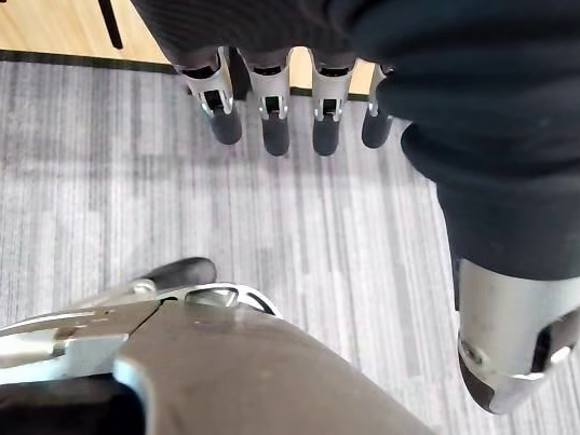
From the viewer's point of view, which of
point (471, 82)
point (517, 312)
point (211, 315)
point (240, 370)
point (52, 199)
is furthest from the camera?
point (52, 199)

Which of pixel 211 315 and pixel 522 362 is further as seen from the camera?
pixel 211 315

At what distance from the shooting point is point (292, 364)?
0.10 metres

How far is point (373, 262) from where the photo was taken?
0.63 metres

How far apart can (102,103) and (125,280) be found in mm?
305

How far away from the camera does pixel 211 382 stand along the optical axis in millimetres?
91

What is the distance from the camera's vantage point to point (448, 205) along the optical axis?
72mm

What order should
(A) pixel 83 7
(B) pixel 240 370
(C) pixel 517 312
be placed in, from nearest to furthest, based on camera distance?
(C) pixel 517 312 → (B) pixel 240 370 → (A) pixel 83 7

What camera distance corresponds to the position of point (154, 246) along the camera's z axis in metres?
0.56

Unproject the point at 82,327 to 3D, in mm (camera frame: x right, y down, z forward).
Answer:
(-79, 43, 130)

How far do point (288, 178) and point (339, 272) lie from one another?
20.5 cm

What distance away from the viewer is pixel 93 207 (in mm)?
555

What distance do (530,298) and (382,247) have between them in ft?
1.94

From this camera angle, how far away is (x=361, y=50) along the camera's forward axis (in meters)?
0.07

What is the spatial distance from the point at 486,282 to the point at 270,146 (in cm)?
13.7

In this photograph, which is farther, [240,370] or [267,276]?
[267,276]

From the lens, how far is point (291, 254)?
60.2 cm

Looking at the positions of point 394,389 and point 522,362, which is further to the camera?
point 394,389

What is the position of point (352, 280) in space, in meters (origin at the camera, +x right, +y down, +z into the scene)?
(0.121, 0.120, 0.617)

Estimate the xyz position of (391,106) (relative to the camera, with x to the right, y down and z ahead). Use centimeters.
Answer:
(2.1, -2.3, 6.7)

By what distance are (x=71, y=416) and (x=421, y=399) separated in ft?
2.16

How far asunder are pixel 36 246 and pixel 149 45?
1.151ft

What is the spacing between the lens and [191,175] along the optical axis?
595 mm
